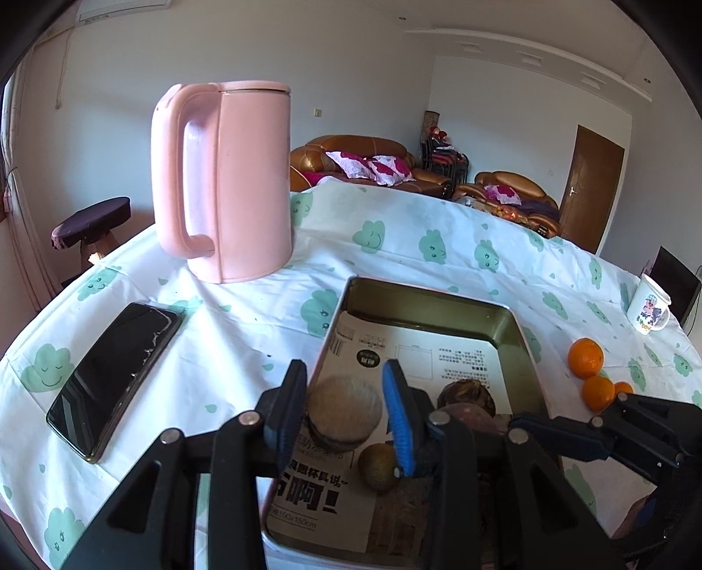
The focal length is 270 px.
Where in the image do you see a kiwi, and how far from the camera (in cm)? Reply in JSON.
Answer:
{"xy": [380, 465], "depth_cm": 11.8}

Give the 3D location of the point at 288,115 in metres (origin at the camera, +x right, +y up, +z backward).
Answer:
(-0.059, 0.198, -0.233)

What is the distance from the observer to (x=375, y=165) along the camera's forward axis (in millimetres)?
2515

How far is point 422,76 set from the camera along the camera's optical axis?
122.13 inches

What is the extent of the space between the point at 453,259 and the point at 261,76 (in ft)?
8.360

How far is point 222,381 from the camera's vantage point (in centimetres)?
17.0

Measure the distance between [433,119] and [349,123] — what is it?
1.994 metres

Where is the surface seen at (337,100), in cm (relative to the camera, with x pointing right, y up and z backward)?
(-7.3, 226.1, -241.9)

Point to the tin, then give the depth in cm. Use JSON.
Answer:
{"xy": [518, 327], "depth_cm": 18.3}

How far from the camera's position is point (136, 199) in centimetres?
152.7

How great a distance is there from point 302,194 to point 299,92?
2.583 metres

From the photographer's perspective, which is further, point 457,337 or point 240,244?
point 240,244

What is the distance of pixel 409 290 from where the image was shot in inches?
8.67

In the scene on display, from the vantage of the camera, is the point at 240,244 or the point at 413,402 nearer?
the point at 413,402

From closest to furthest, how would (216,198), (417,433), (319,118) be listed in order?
(417,433) < (216,198) < (319,118)

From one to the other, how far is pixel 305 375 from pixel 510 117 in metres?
4.750

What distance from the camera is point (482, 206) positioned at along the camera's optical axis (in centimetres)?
216.3

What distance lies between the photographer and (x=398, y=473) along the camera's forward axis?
115mm

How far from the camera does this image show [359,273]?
0.294m

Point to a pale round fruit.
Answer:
(345, 412)
